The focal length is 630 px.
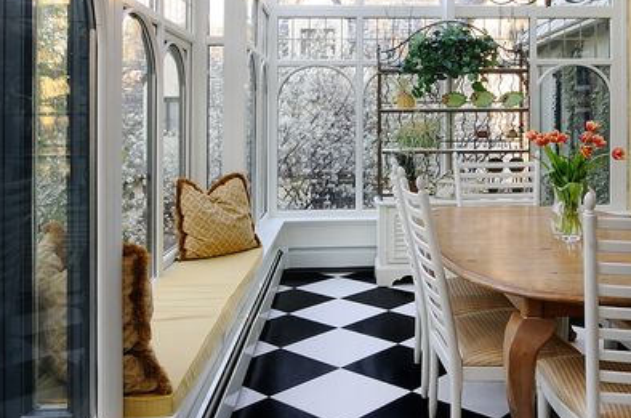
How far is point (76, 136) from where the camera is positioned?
1.60 meters

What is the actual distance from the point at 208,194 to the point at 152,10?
42.0 inches

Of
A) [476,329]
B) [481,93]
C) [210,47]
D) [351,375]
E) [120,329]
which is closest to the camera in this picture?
[120,329]

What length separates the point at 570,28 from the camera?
5251mm

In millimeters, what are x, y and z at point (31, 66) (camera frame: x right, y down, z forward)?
(-593, -302, 1412)

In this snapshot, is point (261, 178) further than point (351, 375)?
Yes

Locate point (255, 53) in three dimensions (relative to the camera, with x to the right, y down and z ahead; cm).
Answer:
(-42, -112, 462)

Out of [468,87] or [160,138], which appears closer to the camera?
[160,138]

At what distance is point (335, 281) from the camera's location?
4.96 metres

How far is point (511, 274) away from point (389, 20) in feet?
12.6

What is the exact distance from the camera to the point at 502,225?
3.00 meters

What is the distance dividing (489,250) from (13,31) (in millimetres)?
1722

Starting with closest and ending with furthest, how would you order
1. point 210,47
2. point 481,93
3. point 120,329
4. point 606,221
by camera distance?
point 606,221 → point 120,329 → point 210,47 → point 481,93

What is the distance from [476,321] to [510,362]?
608 millimetres

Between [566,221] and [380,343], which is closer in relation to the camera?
[566,221]

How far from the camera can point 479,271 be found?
6.64 feet

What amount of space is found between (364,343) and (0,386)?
2.37 meters

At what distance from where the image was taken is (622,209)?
5234 millimetres

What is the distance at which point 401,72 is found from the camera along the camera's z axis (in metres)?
5.01

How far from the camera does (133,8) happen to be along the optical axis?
110 inches

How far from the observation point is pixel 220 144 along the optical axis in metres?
4.17

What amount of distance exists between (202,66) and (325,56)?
165 cm

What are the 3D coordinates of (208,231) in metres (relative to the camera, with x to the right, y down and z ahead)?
(-0.57, 0.12, 3.56)
